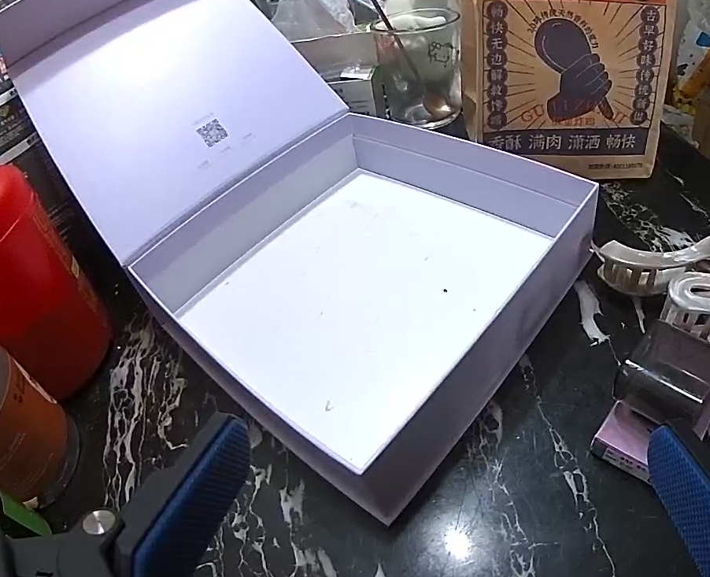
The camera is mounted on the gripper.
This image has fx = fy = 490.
How far back from the lens is the empty lilac box located at (360, 298)? Roughly is fine. Answer 'skip' if you can't see it.
31 cm.
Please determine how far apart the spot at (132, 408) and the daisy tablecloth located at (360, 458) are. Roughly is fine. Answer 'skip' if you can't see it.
skip
